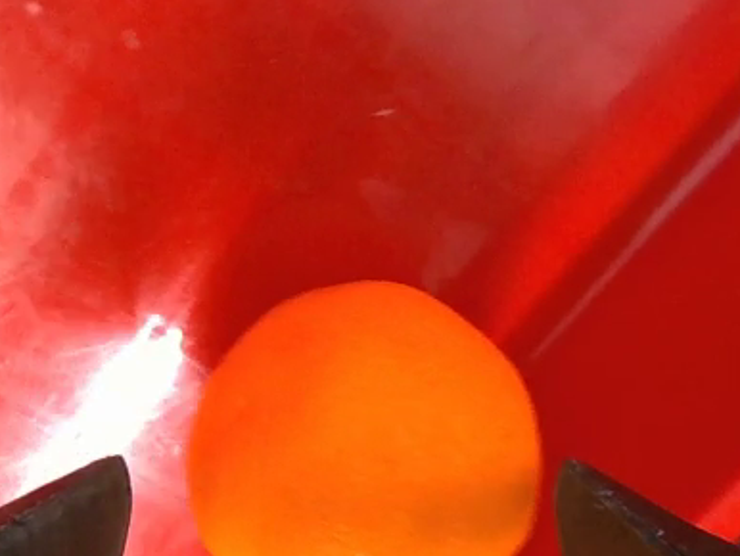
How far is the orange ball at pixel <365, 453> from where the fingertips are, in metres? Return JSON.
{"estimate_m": 0.014}
